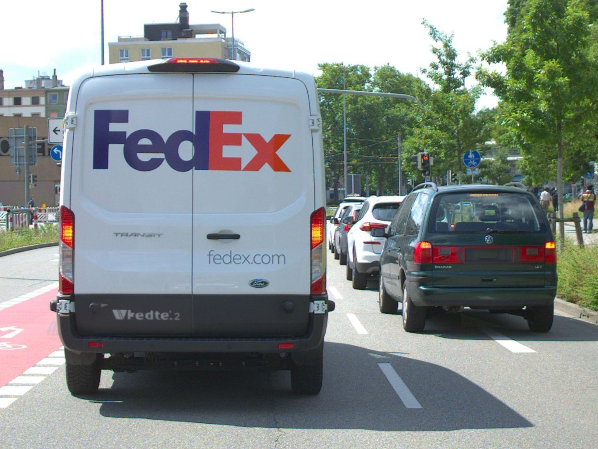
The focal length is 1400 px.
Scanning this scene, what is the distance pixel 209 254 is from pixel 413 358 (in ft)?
15.4

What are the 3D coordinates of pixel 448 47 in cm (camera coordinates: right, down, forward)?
(413, -486, 3884)

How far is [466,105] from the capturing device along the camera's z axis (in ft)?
124

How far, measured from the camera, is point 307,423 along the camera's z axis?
9.69 m

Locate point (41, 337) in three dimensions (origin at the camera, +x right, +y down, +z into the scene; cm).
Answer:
(-290, 126, 1570)

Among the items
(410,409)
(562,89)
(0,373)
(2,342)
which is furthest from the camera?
(562,89)

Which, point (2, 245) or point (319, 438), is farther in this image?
point (2, 245)

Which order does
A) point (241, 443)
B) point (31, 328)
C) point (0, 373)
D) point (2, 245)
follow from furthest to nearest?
point (2, 245) → point (31, 328) → point (0, 373) → point (241, 443)

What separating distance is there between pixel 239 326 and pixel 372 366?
3.70m

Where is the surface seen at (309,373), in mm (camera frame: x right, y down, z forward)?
(70, 1035, 9798)

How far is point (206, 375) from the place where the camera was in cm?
1093

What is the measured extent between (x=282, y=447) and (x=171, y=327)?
1464mm

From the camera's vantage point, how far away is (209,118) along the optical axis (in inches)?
389

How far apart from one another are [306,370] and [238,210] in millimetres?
1232

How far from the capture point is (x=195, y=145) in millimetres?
9850

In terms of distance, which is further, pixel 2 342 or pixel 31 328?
pixel 31 328

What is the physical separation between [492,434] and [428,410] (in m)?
1.07

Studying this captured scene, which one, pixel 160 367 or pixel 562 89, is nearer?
pixel 160 367

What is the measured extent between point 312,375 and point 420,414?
90 cm

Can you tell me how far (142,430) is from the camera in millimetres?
9547

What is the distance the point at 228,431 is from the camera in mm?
9437

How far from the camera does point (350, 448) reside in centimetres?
896

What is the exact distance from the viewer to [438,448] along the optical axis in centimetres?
882
